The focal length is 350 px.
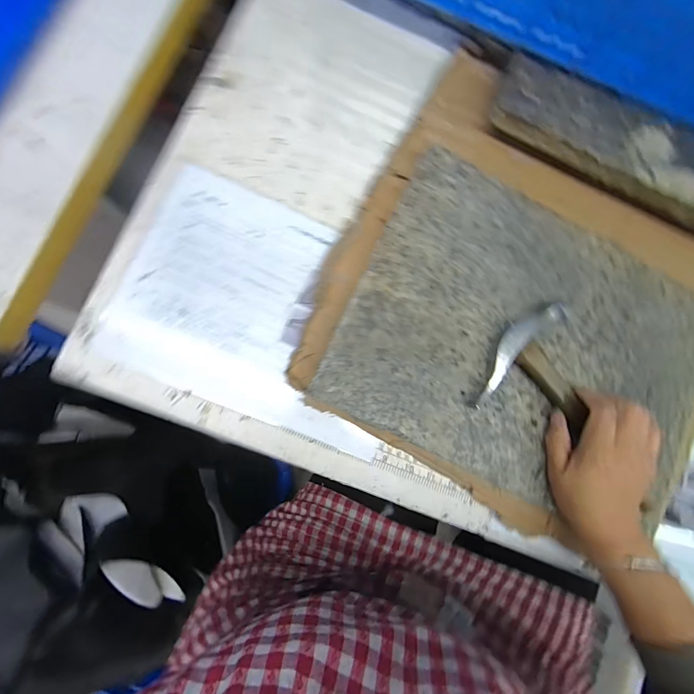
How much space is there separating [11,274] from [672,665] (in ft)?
2.236

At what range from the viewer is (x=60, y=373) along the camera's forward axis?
33.5 cm

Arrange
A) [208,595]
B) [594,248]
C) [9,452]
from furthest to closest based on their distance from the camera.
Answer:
[9,452]
[208,595]
[594,248]

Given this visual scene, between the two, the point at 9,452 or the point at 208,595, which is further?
the point at 9,452

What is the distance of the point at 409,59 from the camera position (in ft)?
1.306

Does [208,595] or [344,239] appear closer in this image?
[344,239]

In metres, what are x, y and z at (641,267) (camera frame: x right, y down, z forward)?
(0.336, -0.091, 0.391)

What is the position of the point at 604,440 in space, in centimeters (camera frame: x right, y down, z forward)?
(23.5, 8.5, 31.6)

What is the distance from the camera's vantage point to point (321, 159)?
0.387 m

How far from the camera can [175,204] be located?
0.357m

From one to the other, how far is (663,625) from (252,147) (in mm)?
583

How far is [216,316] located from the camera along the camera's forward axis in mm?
360

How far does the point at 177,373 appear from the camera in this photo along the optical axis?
35.2 cm

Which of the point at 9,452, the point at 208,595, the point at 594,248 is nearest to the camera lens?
the point at 594,248

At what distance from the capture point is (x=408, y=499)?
368 mm

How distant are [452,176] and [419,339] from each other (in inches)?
7.15

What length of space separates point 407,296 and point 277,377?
156 millimetres

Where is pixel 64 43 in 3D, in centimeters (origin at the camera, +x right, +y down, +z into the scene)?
(-29.0, -31.2, 36.4)

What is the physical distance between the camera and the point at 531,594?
0.439m

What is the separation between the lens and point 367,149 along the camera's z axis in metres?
0.391

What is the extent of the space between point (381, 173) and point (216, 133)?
0.179 metres

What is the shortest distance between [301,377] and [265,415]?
0.175 ft

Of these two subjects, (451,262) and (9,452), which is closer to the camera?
(451,262)
